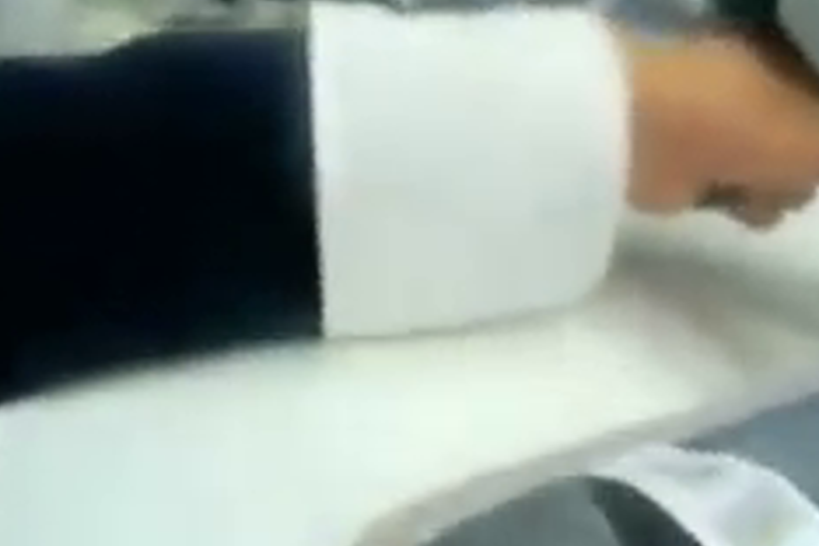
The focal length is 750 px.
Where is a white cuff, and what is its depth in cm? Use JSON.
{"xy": [474, 134], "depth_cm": 19.5}
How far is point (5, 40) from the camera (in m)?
3.012
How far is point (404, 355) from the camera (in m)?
0.208
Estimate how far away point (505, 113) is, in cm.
19.7
